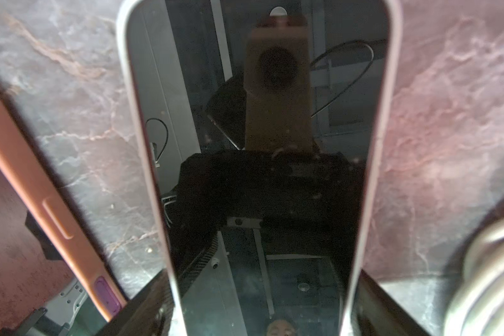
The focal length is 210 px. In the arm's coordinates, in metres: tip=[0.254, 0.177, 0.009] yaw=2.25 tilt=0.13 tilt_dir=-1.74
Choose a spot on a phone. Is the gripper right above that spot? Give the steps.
Phone: pixel (234, 40)
Where the gripper would land: (258, 281)
Offset right in the picture ~ -0.007 m
Offset up in the picture ~ 0.090 m
Picture right, in the arm's axes = (cos(yaw), sin(yaw)) = (cos(2.25), sin(2.25)) = (-0.628, 0.778)
Picture up, in the arm's axes = (-sin(yaw), cos(yaw)) = (-0.778, -0.628)
Move = offset right * picture right + offset up * picture up = -0.007 * (-0.628, 0.778) + 0.090 * (-0.778, -0.628) = (-0.066, -0.062) m
New position = tip + move = (0.254, 0.177) + (-0.066, -0.062) = (0.188, 0.115) m
Distance to move = sqrt((-0.066)**2 + (-0.062)**2) = 0.091 m
Lined up (within 0.02 m)? 0.091 >= 0.02, so no
